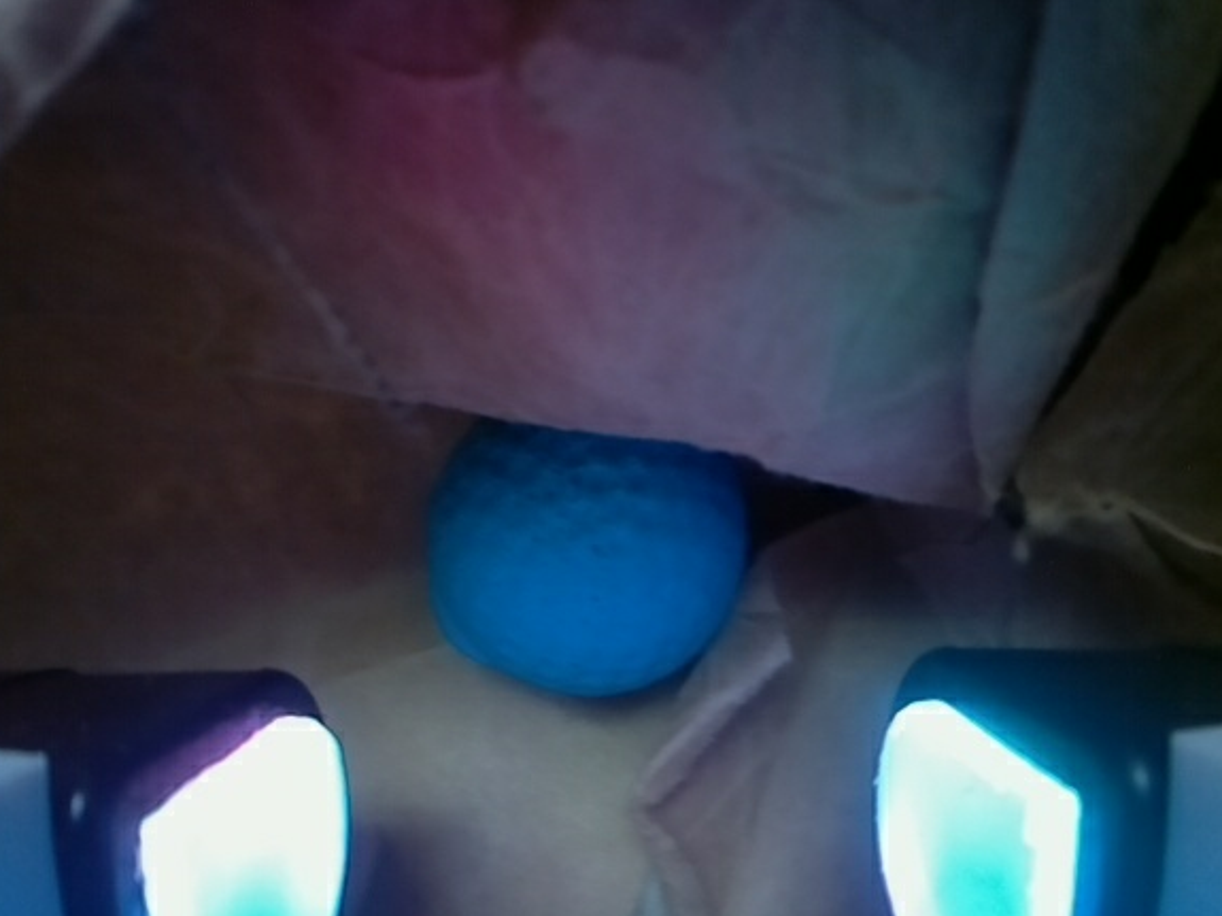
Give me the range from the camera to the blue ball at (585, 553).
8.3 cm

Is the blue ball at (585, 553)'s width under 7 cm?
Yes

